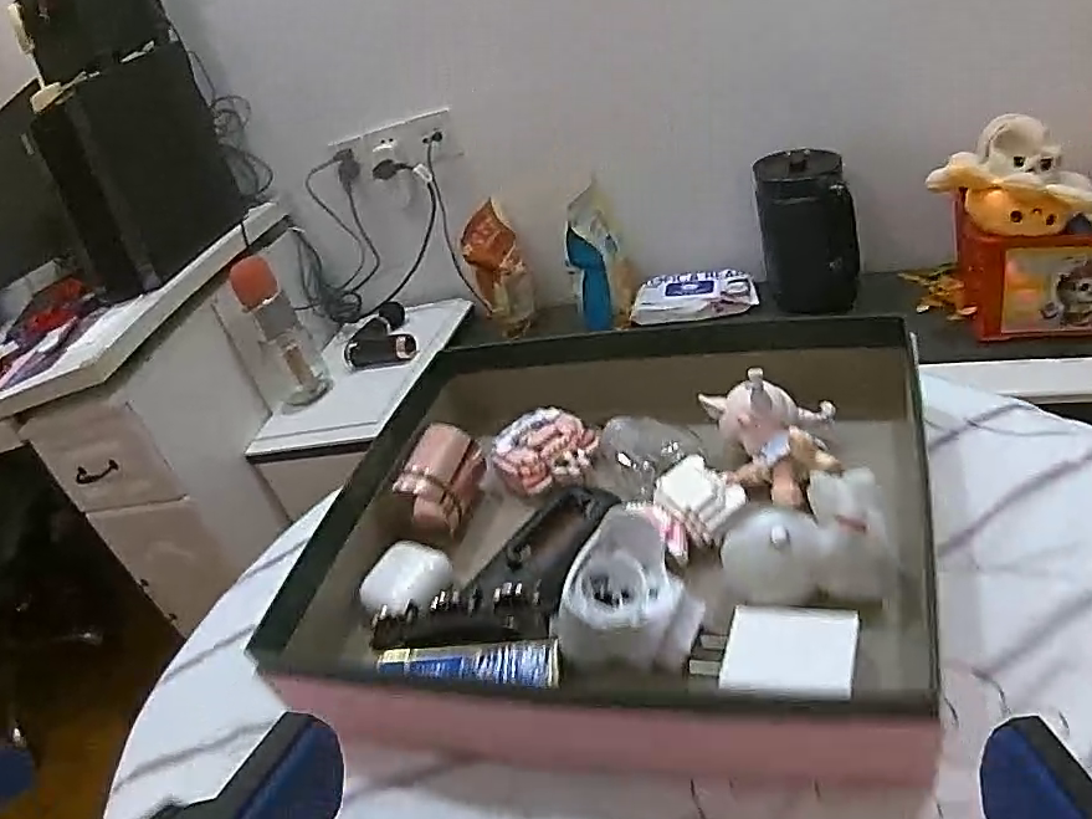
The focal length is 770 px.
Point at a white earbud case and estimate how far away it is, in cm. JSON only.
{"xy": [405, 582], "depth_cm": 35.7}
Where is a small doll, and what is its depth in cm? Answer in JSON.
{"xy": [772, 430], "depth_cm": 37.4}
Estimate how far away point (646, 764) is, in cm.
27.3
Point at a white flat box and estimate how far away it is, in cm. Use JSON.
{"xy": [788, 649], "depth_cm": 28.2}
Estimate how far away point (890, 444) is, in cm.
38.9
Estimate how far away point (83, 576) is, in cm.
160.8
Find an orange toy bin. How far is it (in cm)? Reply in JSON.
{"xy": [1073, 275], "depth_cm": 88.6}
